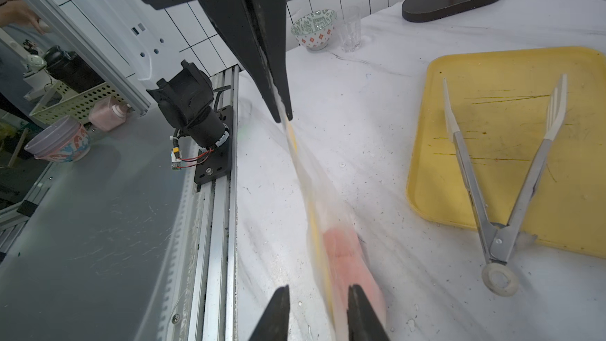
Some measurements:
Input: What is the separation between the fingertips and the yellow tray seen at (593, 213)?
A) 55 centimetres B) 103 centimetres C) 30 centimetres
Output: C
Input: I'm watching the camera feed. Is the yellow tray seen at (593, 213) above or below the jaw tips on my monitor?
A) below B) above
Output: B
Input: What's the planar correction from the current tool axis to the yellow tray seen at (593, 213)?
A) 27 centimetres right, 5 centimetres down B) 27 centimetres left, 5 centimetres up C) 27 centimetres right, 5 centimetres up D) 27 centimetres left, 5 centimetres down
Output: A
